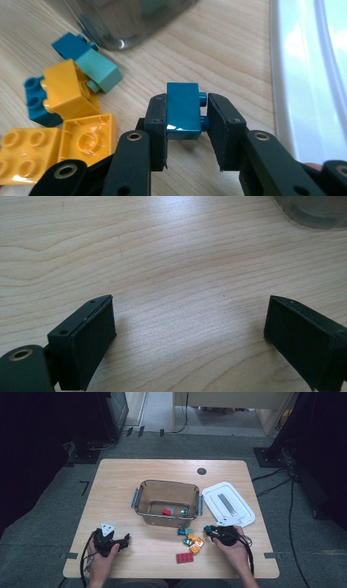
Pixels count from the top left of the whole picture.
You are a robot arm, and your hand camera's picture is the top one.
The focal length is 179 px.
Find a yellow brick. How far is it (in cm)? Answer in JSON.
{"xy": [67, 87], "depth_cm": 10.6}
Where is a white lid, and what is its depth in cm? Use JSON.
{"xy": [311, 73], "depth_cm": 12.6}
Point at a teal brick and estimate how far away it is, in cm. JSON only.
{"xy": [184, 111], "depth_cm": 9.0}
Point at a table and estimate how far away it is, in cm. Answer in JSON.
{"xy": [229, 49], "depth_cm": 15.1}
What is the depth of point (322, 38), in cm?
14.1
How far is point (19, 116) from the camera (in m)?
0.134
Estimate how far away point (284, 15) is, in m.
0.151
